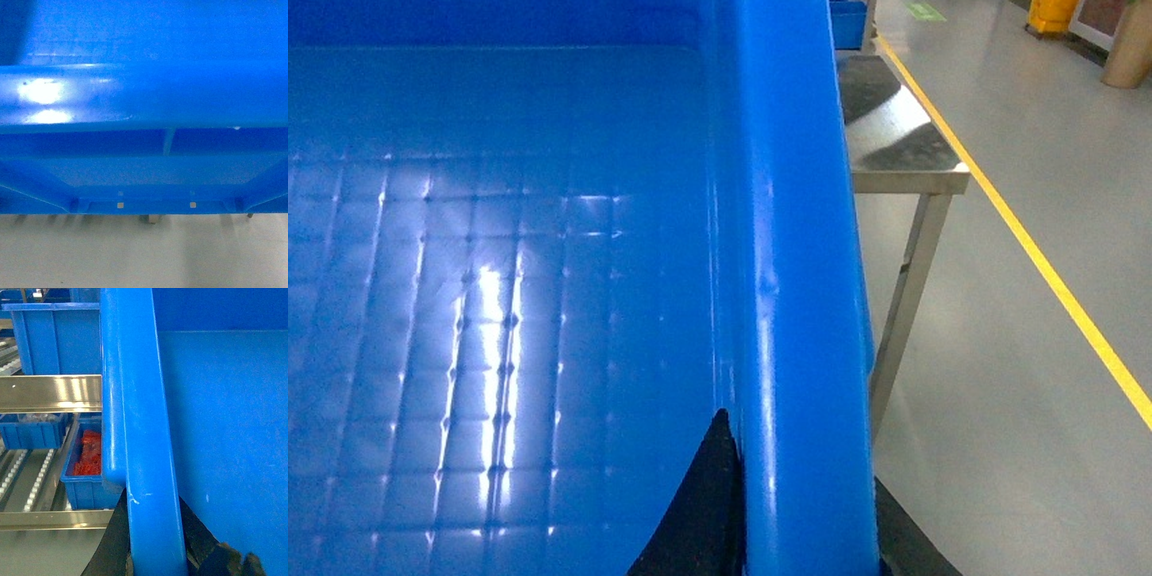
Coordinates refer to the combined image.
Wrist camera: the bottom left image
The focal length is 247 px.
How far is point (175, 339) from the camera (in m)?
0.286
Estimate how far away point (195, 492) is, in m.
0.222
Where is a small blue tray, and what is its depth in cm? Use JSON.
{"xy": [31, 431], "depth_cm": 134.7}
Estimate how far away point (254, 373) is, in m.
0.272
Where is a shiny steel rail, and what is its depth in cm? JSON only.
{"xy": [9, 392], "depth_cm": 62.9}
